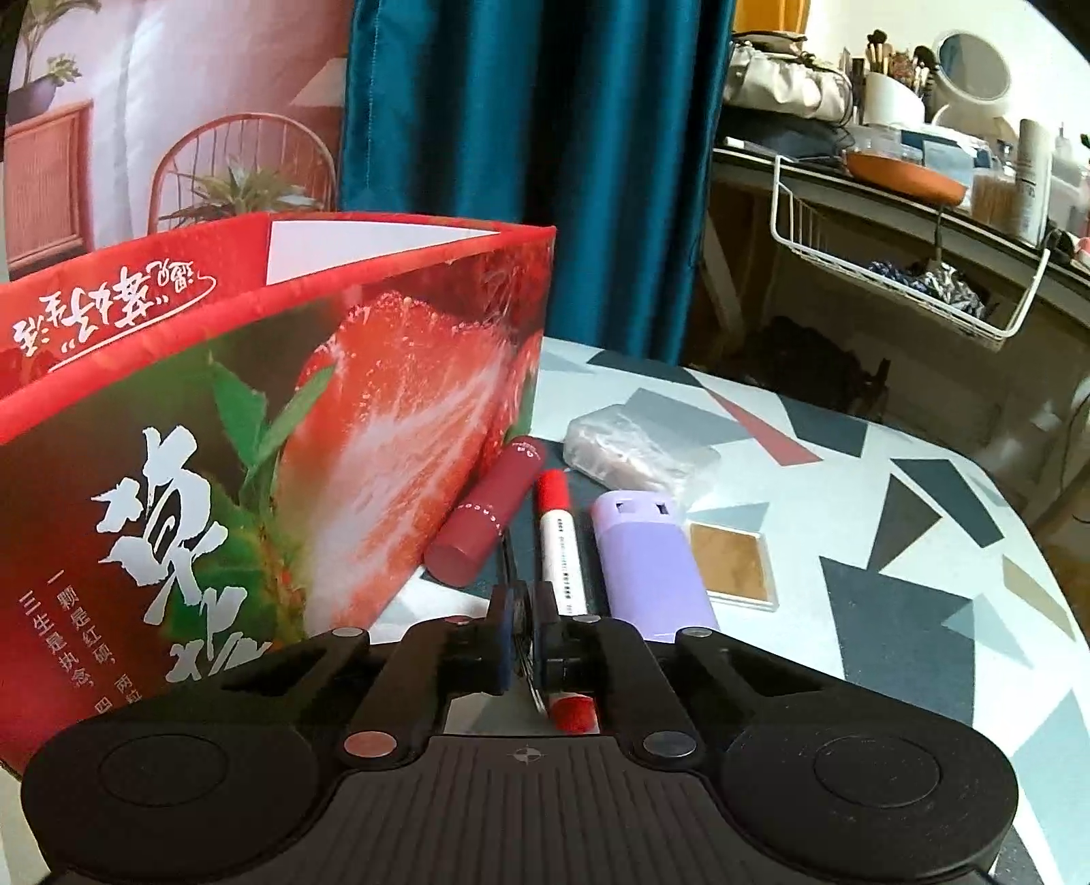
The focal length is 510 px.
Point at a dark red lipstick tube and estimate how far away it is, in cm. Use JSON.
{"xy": [488, 515], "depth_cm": 22.1}
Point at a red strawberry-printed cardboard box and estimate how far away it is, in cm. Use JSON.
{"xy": [273, 436], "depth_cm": 10.6}
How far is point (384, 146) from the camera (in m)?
0.473
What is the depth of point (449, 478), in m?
0.221
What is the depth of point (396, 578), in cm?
19.4
